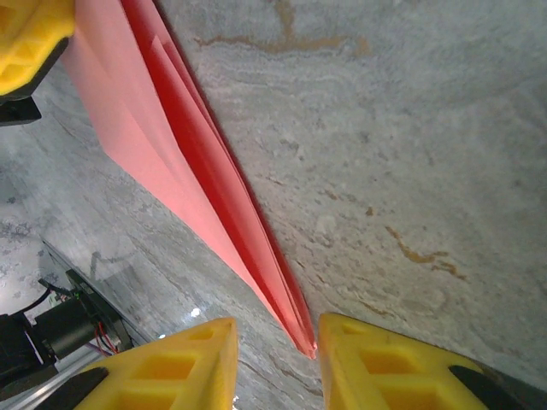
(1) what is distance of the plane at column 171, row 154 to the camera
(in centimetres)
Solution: 11.2 cm
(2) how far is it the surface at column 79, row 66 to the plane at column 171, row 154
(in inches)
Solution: 2.7 in
